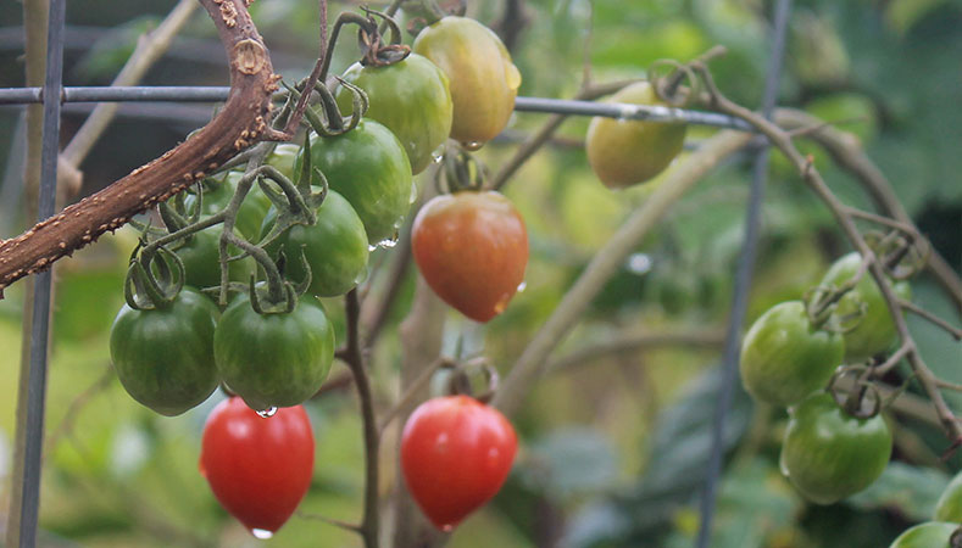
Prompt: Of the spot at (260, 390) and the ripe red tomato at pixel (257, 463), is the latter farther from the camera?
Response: yes

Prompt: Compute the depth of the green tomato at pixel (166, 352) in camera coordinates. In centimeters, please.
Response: 38.2 centimeters, roughly.

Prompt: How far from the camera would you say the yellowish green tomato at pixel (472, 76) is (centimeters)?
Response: Close to 43.2 centimeters.

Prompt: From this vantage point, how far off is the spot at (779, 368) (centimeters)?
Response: It's roughly 48.6 centimeters from the lens.

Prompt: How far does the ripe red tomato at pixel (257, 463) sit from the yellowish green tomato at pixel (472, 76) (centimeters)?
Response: It's about 13.8 centimeters.

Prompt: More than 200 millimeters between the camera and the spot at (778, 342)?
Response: yes

